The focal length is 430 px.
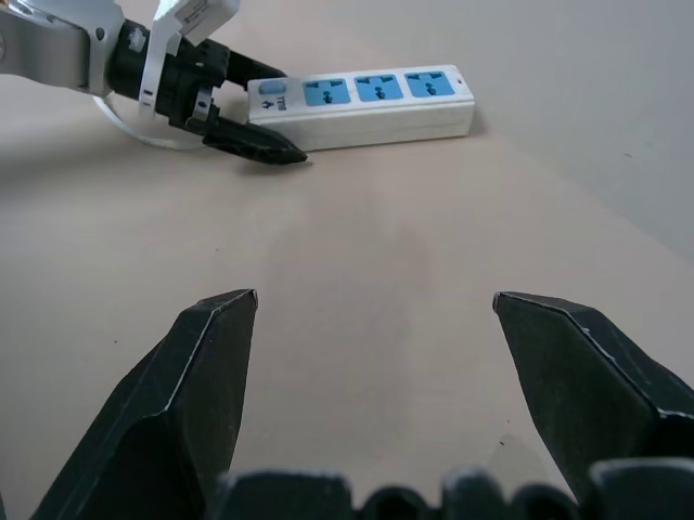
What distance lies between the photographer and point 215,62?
306mm

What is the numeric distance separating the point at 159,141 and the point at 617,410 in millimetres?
338

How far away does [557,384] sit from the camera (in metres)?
0.08

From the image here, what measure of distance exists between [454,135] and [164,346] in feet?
1.05

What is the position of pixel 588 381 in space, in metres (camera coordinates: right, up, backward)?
(0.040, -0.020, -0.069)

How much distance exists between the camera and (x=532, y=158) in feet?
1.08

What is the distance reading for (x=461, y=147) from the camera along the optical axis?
1.100 feet

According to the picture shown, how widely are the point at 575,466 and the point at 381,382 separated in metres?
0.15

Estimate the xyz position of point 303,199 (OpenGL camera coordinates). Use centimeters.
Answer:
(-2.7, 4.2, -29.9)

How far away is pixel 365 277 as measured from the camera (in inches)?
10.23

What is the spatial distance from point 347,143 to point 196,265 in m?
0.15

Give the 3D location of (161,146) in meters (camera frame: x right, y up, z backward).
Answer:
(-0.139, 0.087, -0.327)

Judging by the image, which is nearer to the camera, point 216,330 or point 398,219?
point 216,330

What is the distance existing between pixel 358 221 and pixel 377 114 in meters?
0.09

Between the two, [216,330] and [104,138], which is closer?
[216,330]

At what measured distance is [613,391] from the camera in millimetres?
64

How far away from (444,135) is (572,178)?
100 millimetres

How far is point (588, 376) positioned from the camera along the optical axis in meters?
0.07

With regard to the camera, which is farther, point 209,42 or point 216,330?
point 209,42

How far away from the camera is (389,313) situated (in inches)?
9.62

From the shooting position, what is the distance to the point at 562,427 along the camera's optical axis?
0.08m
